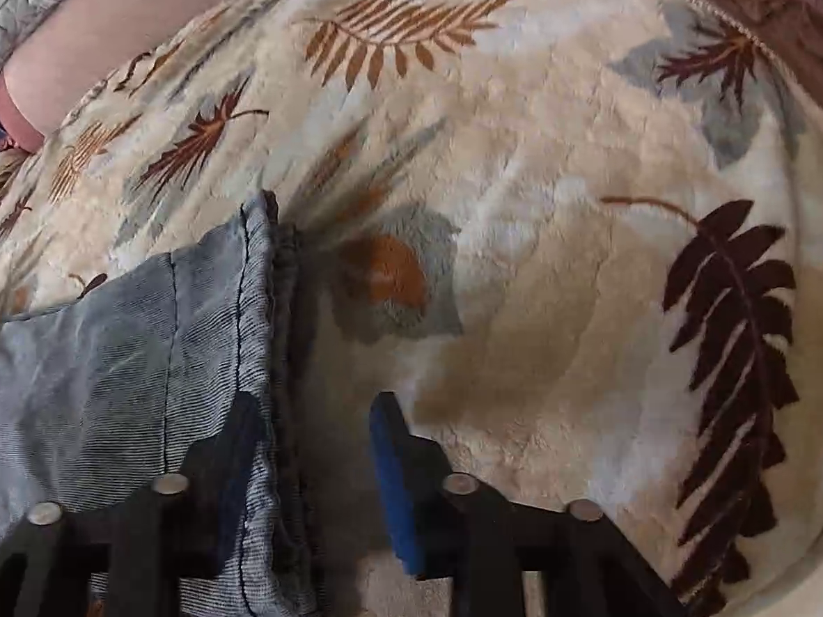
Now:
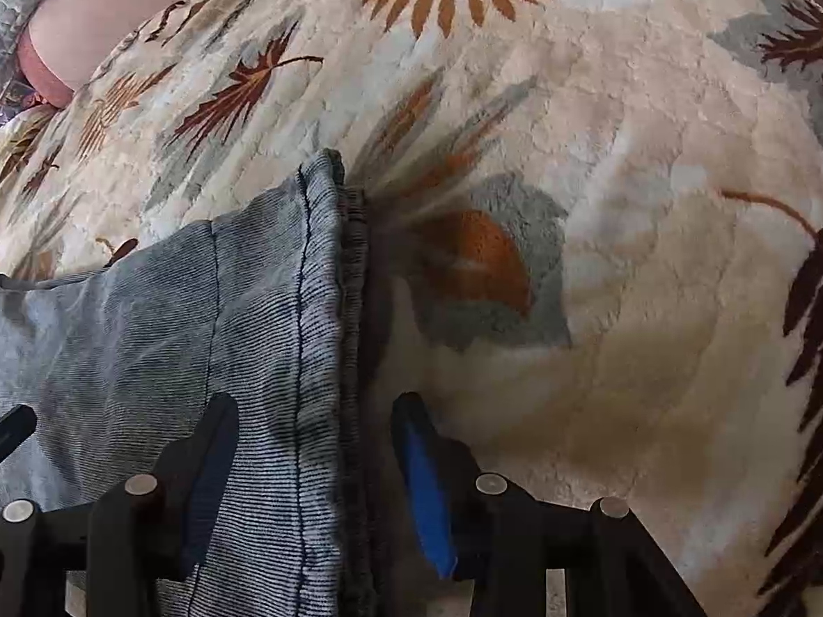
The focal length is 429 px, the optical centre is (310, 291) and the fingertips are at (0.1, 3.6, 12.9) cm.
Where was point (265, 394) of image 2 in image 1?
[212, 388]
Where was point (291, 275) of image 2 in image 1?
[233, 291]
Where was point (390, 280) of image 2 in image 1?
[315, 293]
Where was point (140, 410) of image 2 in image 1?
[110, 414]
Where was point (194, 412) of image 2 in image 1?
[156, 411]
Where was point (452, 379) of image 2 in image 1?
[366, 366]
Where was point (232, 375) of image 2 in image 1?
[187, 376]
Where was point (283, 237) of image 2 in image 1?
[228, 263]
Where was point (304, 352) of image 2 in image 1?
[242, 348]
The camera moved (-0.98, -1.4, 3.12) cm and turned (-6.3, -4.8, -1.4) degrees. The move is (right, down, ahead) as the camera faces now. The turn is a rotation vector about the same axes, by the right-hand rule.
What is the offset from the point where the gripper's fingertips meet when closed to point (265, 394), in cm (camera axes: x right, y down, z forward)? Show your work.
Match in image 1: (212, 388)
Lens distortion: small
Corrected for the turn = (212, 388) rotated by (6.3, 4.8, 1.4) degrees = (249, 336)
Disparity in y = 336 - 394 = -58 px
Pixels from centre = 336 - 291 = 45 px
Depth = (focal length · move down - pixels from centre · move ahead) / disparity = (429 · (-1.4) - 45 · 3.12) / (-58) = (-600.6 - 140.4) / (-58) = -741 / (-58) = 12.8 cm
Right of the camera = (x - centre x) · depth / focal length = (265 - 310) · 12.8 / 429 = -1.3 cm
Down from the camera = (y - centre y) · depth / focal length = (394 - 291) · 12.8 / 429 = 3.1 cm
From the fingertips = (right, down, depth) - fingertips = (-1.3, 3.1, 12.8) - (0.1, 3.6, 12.9) = (-1.4, -0.5, -0.1) cm
If I closed now, would that point be between the fingertips? yes
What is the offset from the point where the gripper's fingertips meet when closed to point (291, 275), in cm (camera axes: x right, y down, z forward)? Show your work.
Match in image 1: (233, 291)
Lens distortion: small
Corrected for the turn = (233, 291) rotated by (6.3, 4.8, 1.4) degrees = (270, 242)
Disparity in y = 242 - 275 = -33 px
Pixels from centre = 242 - 291 = -49 px
Depth = (focal length · move down - pixels from centre · move ahead) / disparity = (429 · (-1.4) - (-49) · 3.12) / (-33) = (-600.6 - (-152.88)) / (-33) = -447.72 / (-33) = 13.6 cm
Right of the camera = (x - centre x) · depth / focal length = (291 - 310) · 13.6 / 429 = -0.6 cm
Down from the camera = (y - centre y) · depth / focal length = (275 - 291) · 13.6 / 429 = -0.5 cm
From the fingertips = (right, down, depth) - fingertips = (-0.6, -0.5, 13.6) - (0.1, 3.6, 12.9) = (-0.7, -4.1, 0.7) cm
If I closed now, would that point be between the fingertips? no
